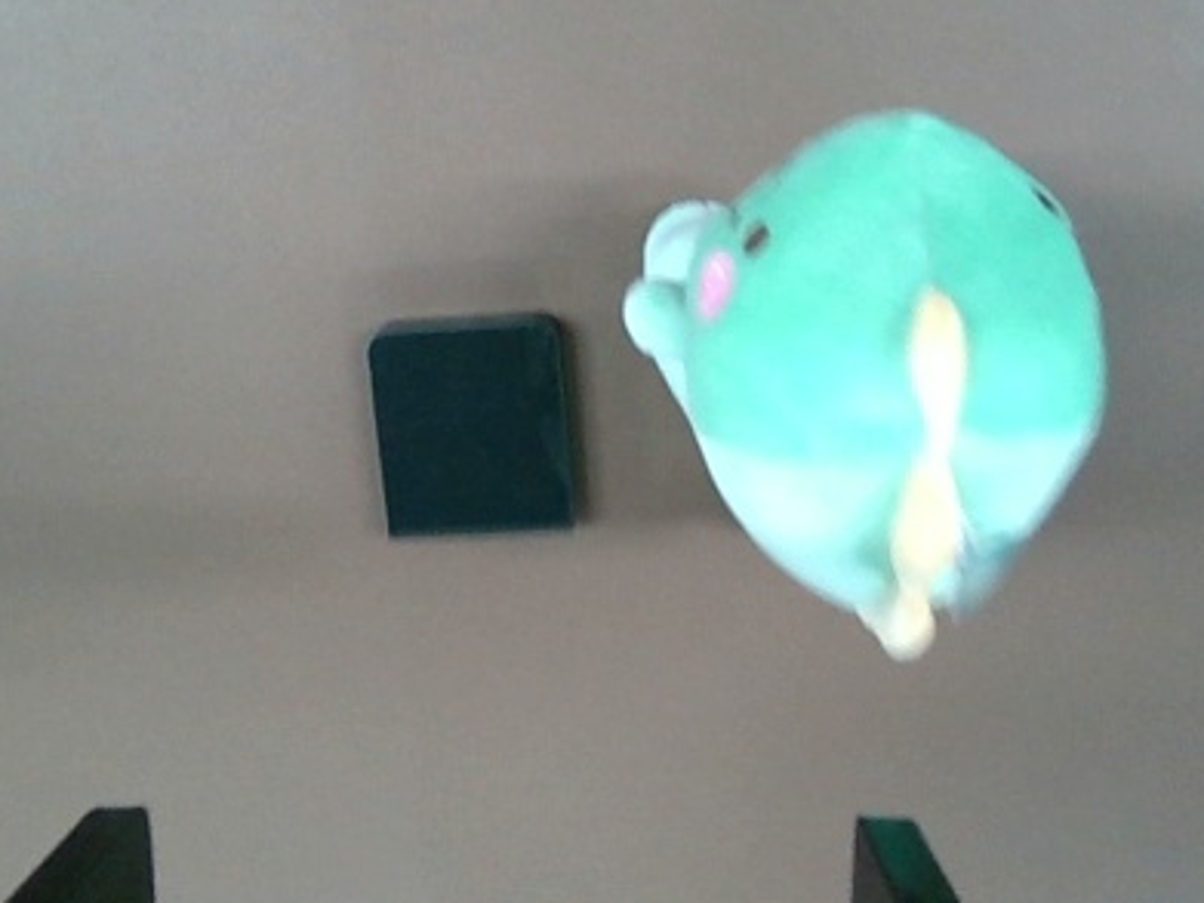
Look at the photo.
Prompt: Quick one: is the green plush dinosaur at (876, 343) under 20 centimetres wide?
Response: Yes.

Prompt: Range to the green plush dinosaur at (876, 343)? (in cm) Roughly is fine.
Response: 27 centimetres.

